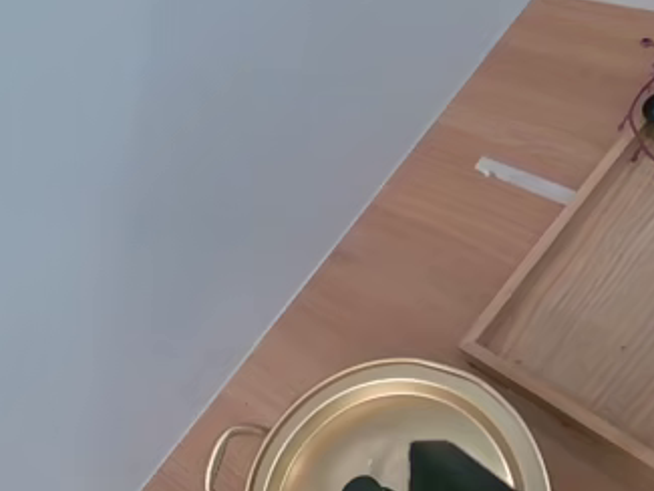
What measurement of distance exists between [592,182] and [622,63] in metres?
0.119

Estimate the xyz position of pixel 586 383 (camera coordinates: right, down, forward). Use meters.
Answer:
(0.147, 0.079, 0.453)

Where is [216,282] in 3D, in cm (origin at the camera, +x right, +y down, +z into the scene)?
(-7.6, 2.6, 53.4)

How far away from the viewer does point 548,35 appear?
0.616 metres

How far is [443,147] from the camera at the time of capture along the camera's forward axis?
604 mm

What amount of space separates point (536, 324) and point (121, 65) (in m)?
0.286

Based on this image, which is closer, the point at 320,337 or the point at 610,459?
the point at 610,459

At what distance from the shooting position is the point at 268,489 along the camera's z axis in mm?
432

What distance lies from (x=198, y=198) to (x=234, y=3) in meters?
0.120

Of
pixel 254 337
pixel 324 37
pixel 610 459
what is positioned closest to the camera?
pixel 610 459

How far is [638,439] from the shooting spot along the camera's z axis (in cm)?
42.4

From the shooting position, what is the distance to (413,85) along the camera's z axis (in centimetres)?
59.3

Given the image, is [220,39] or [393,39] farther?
[393,39]

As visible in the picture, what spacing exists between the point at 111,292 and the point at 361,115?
21.8 cm

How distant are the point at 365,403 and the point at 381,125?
0.231m

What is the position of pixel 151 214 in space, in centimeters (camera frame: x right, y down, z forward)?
(-10.8, -1.9, 47.5)

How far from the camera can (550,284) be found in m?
0.494

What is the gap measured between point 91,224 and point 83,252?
0.018 meters

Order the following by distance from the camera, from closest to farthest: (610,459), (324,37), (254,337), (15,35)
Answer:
(15,35)
(610,459)
(324,37)
(254,337)

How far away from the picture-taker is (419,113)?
23.90 inches

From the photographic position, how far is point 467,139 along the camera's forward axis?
59.8cm

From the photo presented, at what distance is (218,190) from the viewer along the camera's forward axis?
504 mm
